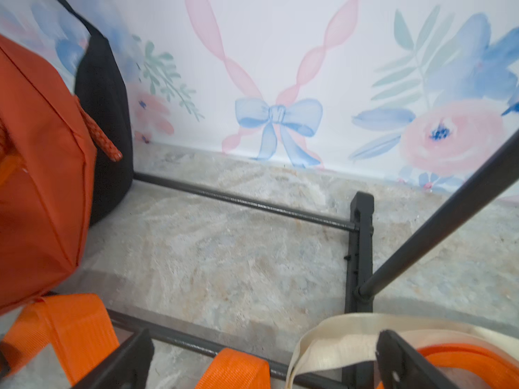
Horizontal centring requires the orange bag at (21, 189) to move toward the right.
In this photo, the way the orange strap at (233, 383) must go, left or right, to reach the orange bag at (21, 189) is left.
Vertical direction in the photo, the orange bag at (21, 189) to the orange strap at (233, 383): down.
